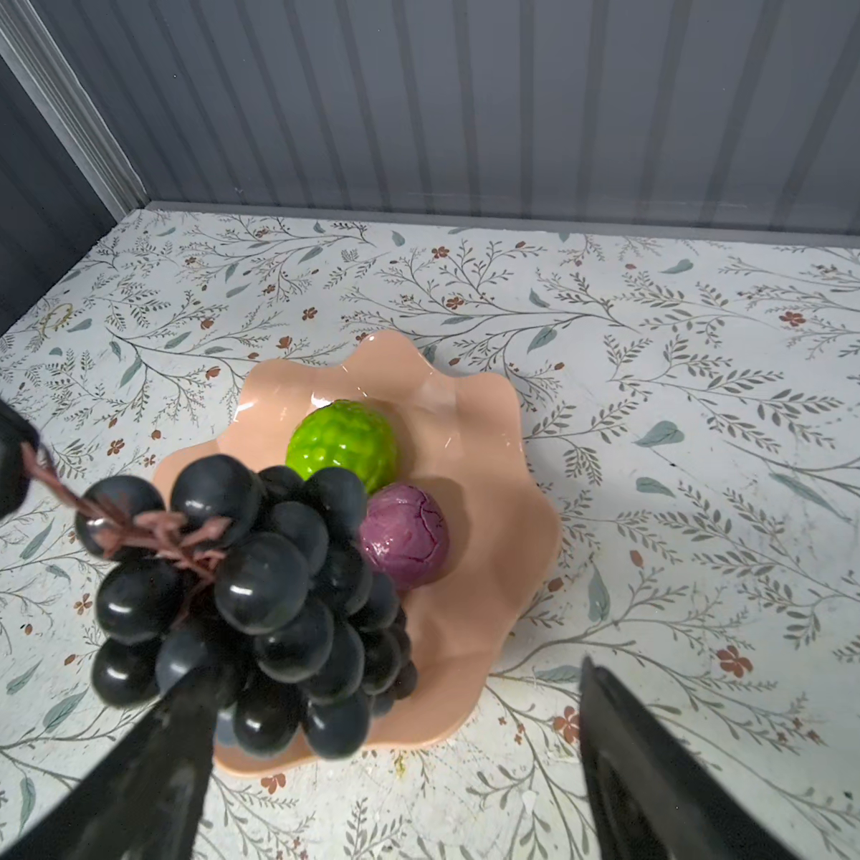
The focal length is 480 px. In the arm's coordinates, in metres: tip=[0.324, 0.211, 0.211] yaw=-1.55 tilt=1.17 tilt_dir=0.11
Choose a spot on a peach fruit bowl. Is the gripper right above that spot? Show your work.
Peach fruit bowl: at (480, 446)
Going straight down, the gripper lands at: (474, 787)
Gap right in the picture ≈ 0.024 m
Gap up in the picture ≈ 0.165 m
Picture right, in the arm's axes = (cos(yaw), sin(yaw)) = (cos(-1.55), sin(-1.55)) = (0.021, -1.000)
Picture up, in the arm's axes = (-sin(yaw), cos(yaw)) = (1.000, 0.021)
Move = gap right · picture right + gap up · picture up = 0.024 · (0.021, -1.000) + 0.165 · (1.000, 0.021) = (0.166, -0.021) m
New position = tip + move = (0.324, 0.211) + (0.166, -0.021) = (0.490, 0.190) m
Length of the move = √(0.166² + (-0.021)²) = 0.167 m
Lined up (within 0.02 m)? 0.167 ≥ 0.02, so no
